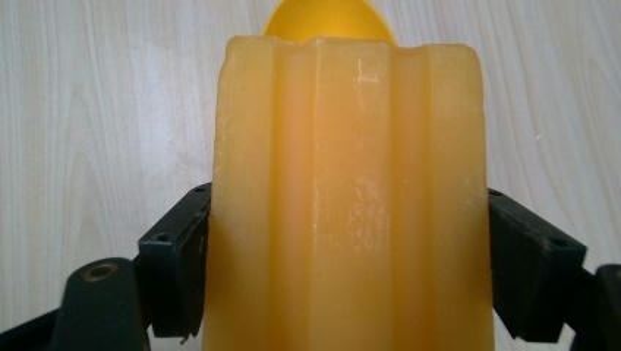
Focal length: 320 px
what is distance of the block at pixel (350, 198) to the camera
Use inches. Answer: 2.9
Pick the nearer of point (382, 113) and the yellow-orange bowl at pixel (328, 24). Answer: point (382, 113)
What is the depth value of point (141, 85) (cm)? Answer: 20.9
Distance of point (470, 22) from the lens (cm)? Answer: 22.4
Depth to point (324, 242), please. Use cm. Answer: 7.3
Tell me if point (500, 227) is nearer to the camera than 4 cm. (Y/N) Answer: N
